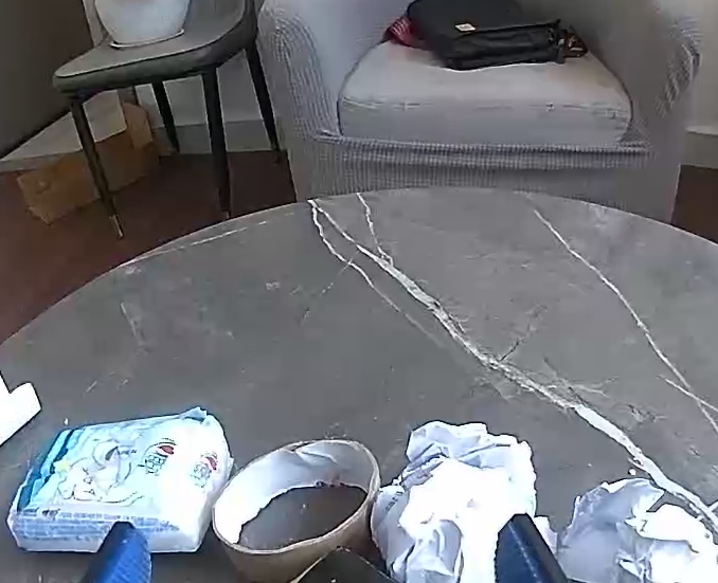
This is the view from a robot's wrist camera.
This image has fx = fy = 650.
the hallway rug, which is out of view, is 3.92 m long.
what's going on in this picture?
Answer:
a gripper is reaching over a round dark marble-look table with a few small items along its near edge, and there's an armchair and another chair behind it.
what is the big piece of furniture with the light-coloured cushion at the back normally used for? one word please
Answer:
sitting
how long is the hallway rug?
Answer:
the hallway rug is 3.92 m long.
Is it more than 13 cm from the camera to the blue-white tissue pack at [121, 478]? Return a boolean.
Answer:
True
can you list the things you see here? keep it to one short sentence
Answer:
a tissue pack, a cardboard ring, crumpled white paper, a round table, an armchair with a black bag on it, and a dark chair.
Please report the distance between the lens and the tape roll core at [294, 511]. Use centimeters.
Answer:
21 cm.
